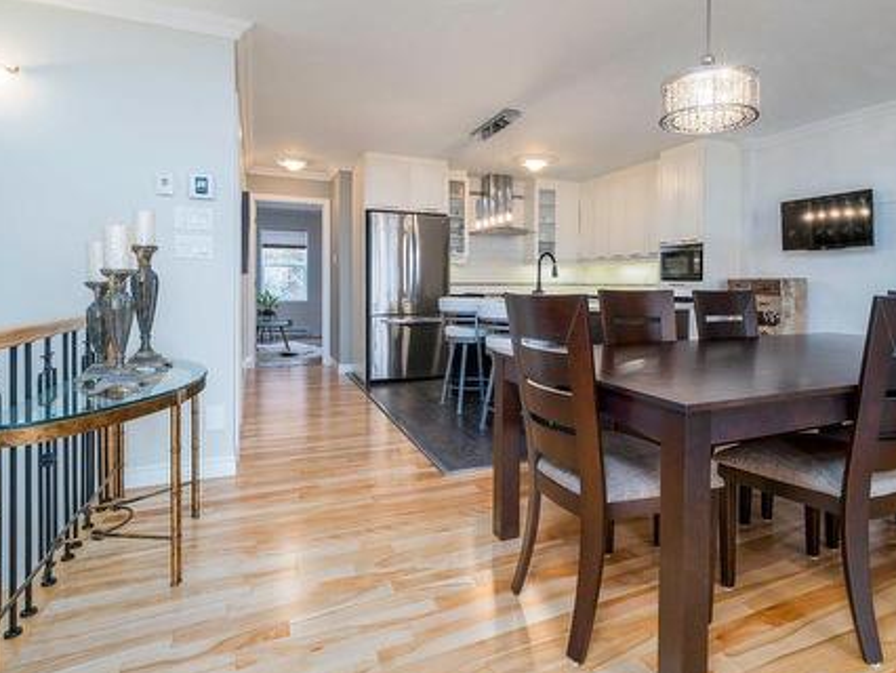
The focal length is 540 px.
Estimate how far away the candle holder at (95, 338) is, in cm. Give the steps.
Edge pixels: (95, 280), (94, 382)
True size ≈ 37.7 cm
Size in the image = sqrt((95 - 94)^2 + (382 - 280)^2) = 102 px
Depth = focal length * true size / size in the image = 540 * 37.7 / 102 = 199.6 cm
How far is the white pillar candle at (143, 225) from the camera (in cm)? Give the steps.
Edge pixels: (144, 209), (145, 246)
True size ≈ 14.7 cm
Size in the image = sqrt((145 - 144)^2 + (246 - 209)^2) = 37 px
Depth = focal length * true size / size in the image = 540 * 14.7 / 37 = 214.5 cm
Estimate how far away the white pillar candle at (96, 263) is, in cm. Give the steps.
Edge pixels: (96, 240), (94, 282)
True size ≈ 16.0 cm
Size in the image = sqrt((96 - 94)^2 + (282 - 240)^2) = 42 px
Depth = focal length * true size / size in the image = 540 * 16.0 / 42 = 205.7 cm
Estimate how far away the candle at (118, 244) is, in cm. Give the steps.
Edge pixels: (118, 223), (118, 270)
True size ≈ 17.2 cm
Size in the image = 270 - 223 = 47 px
Depth = focal length * true size / size in the image = 540 * 17.2 / 47 = 197.6 cm
